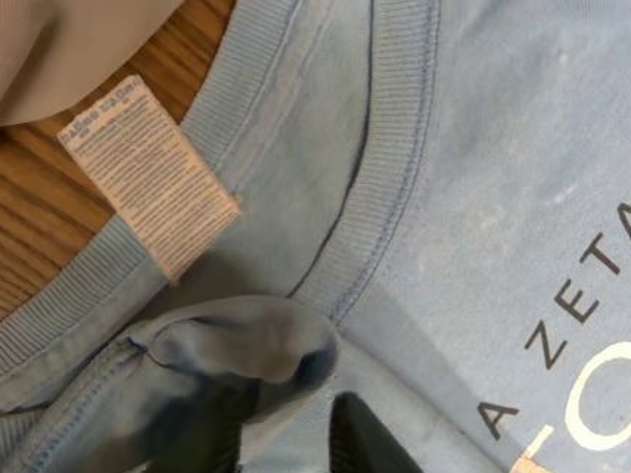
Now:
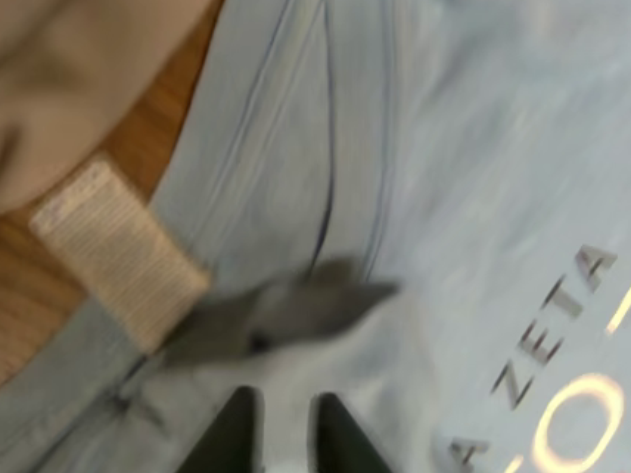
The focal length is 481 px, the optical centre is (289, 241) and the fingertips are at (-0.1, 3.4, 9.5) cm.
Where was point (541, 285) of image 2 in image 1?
[580, 238]
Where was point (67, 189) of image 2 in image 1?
[98, 102]
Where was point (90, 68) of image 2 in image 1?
out of view
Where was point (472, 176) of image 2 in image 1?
[512, 115]
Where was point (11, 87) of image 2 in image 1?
out of view
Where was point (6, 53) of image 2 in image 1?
out of view
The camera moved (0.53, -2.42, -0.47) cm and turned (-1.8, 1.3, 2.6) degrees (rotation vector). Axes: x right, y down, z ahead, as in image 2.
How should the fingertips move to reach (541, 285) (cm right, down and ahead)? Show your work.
Match in image 1: (580, 238)
Lens distortion: small
Corrected for the turn = (580, 238) rotated by (1.8, -1.3, -2.6) degrees = (565, 210)
Parallax in y = 210 − 285 = -75 px
Pixels from centre = 210 − 241 = -31 px
Depth = (focal length × move down − pixels from centre × move ahead) ÷ parallax = (481 × (-2.42) − (-31) × (-0.47)) ÷ (-75) = (-1164.02 − 14.57) ÷ (-75) = -1178.59 ÷ (-75) = 15.7 cm
Right of the camera = (x − centre x) × depth ÷ focal length = (541 − 289) × 15.7 ÷ 481 = 8.2 cm
Down from the camera = (y − centre y) × depth ÷ focal length = (285 − 241) × 15.7 ÷ 481 = 1.4 cm
From the fingertips = (right, down, depth) − fingertips = (8.2, 1.4, 15.7) − (-0.1, 3.4, 9.5) = (8.3, -2.0, 6.2) cm
Between the fingers? no
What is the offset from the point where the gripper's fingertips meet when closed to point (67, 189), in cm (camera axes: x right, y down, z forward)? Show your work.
Match in image 1: (98, 102)
Lens distortion: small
Corrected for the turn = (98, 102) rotated by (1.8, -1.3, -2.6) degrees = (77, 93)
Parallax in y = 93 − 189 = -96 px
Pixels from centre = 93 − 241 = -148 px
Depth = (focal length × move down − pixels from centre × move ahead) ÷ parallax = (481 × (-2.42) − (-148) × (-0.47)) ÷ (-96) = (-1164.02 − 69.56) ÷ (-96) = -1233.58 ÷ (-96) = 12.8 cm
Right of the camera = (x − centre x) × depth ÷ focal length = (67 − 289) × 12.8 ÷ 481 = -5.9 cm
Down from the camera = (y − centre y) × depth ÷ focal length = (189 − 241) × 12.8 ÷ 481 = -1.4 cm
From the fingertips = (right, down, depth) − fingertips = (-5.9, -1.4, 12.8) − (-0.1, 3.4, 9.5) = (-5.8, -4.8, 3.3) cm
Between the fingers? no
